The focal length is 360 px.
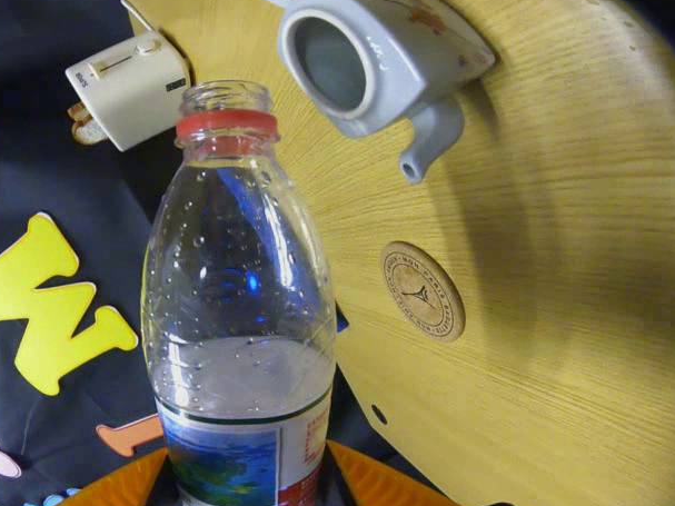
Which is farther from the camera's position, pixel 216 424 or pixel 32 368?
pixel 32 368

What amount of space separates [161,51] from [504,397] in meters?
0.601

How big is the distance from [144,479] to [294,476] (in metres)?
0.053

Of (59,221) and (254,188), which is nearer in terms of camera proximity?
(254,188)

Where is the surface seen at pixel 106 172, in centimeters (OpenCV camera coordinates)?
(-38.8, -17.6, 50.5)

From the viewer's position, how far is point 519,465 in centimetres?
29.4

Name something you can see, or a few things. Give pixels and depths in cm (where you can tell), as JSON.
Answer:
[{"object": "tilted water bottle", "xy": [239, 340]}, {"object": "table", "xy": [574, 260]}, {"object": "open teapot", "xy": [368, 55], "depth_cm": 10.2}]

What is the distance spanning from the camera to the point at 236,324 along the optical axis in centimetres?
8.4

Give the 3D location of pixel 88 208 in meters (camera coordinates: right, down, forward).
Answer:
(-0.421, -0.105, 0.495)

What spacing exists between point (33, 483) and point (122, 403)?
0.473 metres

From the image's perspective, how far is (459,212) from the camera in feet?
0.758

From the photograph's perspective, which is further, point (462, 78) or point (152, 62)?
point (152, 62)

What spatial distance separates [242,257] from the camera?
8.6 centimetres

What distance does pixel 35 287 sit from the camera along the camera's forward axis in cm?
46.2

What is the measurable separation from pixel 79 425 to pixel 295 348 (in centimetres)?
77.2

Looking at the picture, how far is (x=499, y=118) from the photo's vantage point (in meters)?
0.154

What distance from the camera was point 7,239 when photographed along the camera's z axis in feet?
1.419

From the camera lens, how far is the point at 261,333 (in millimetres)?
86
